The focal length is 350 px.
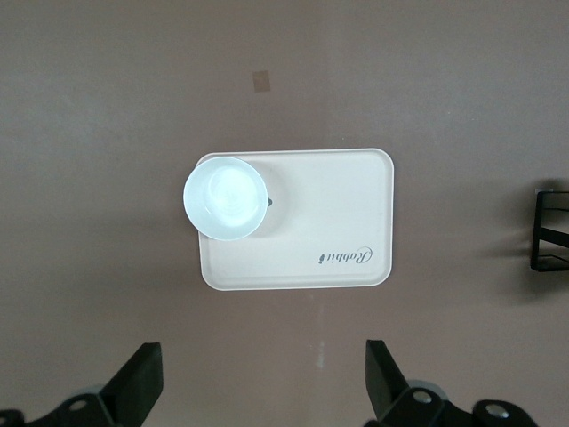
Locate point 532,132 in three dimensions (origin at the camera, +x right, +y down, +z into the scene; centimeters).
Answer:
(37.7, -13.0, 52.6)

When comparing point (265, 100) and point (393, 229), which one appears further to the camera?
point (393, 229)

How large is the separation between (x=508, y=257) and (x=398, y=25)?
404 millimetres

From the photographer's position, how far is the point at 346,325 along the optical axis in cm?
58.0

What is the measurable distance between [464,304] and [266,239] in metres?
0.35

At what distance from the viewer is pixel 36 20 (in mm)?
496

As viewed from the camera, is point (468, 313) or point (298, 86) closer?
point (298, 86)

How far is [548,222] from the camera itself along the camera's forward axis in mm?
547

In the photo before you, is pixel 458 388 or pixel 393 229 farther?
pixel 458 388

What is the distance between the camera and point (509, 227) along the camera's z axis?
552mm

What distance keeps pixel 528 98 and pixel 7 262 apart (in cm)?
86.3

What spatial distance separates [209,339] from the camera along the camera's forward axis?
1.913ft

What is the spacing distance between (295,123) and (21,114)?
0.42m

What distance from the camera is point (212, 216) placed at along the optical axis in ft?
1.72

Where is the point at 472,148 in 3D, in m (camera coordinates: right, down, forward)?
(0.287, -0.107, 0.530)

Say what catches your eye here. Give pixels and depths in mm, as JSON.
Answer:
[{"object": "tray", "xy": [356, 205], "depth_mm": 544}, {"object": "bowl", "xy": [227, 198], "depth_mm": 526}]

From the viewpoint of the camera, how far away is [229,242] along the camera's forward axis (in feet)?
1.82

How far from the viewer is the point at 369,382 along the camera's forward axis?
14.2cm
